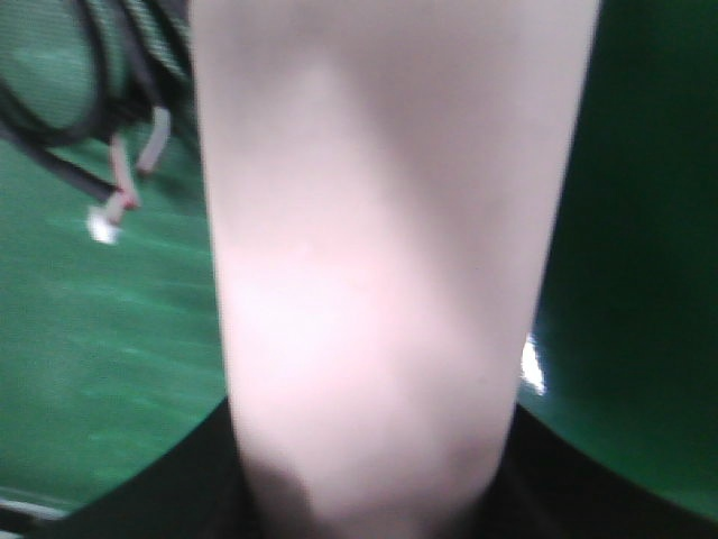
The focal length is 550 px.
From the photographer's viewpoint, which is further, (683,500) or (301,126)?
(683,500)

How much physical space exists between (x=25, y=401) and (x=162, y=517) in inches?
5.68

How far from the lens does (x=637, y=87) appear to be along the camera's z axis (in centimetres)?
11.7

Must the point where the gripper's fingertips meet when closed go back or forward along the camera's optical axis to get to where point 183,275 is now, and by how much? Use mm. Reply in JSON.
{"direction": "forward", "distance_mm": 25}

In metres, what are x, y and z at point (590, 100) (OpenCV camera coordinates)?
(0.050, -0.032, 0.120)

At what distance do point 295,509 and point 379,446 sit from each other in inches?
0.66

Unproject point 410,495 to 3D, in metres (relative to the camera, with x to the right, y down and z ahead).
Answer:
(0.006, 0.030, 0.068)

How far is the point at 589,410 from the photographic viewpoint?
16.3 centimetres

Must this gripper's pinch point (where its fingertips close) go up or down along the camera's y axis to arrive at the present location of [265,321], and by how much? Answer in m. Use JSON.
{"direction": "up", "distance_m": 0.020}

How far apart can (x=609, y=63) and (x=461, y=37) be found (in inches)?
2.71

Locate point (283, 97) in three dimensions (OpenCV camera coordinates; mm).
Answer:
(-9, -18, 67)

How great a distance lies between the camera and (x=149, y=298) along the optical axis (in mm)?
152

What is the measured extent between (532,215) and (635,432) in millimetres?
125

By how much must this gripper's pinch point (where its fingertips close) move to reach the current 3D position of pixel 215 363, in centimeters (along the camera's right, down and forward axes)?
(-4.1, 0.2, 4.0)

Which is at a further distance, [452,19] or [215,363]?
[215,363]

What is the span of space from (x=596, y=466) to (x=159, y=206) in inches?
4.20

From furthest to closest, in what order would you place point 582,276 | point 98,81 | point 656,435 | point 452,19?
1. point 656,435
2. point 582,276
3. point 98,81
4. point 452,19

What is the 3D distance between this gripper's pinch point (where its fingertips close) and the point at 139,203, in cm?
6.9

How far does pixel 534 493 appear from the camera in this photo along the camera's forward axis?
6.7cm

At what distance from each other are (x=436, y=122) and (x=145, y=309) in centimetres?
11.7

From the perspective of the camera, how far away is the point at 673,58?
114 millimetres

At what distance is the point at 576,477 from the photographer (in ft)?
0.25

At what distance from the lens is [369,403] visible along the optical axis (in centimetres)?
7.7

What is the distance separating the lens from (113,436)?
18.0cm

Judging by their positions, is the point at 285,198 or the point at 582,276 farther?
the point at 582,276

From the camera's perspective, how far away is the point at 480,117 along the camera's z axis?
65 mm

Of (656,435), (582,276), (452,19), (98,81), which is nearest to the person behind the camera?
(452,19)
